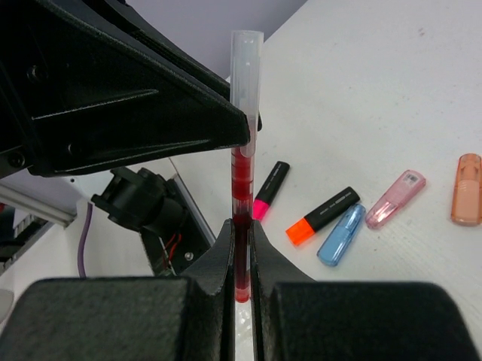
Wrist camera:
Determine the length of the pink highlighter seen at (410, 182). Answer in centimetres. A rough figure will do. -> 9 centimetres
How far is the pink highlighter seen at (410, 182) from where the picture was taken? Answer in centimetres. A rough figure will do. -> 35 centimetres
